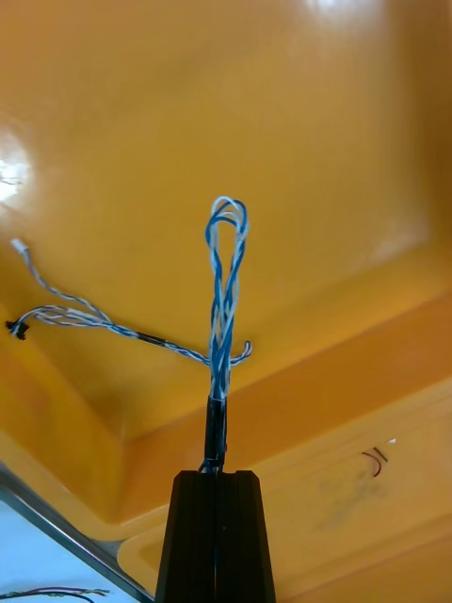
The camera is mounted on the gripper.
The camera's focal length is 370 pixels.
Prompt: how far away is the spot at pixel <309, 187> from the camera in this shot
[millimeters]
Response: Roughly 220 millimeters

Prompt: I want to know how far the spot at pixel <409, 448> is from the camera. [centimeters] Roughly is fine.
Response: Roughly 33 centimeters

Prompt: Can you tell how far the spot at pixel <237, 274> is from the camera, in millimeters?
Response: Roughly 237 millimeters

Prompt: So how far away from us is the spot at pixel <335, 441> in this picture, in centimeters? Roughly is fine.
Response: Roughly 23 centimeters

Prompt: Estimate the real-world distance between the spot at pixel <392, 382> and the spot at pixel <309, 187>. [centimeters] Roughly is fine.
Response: Roughly 13 centimeters

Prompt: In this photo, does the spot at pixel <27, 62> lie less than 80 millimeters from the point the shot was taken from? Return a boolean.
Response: False

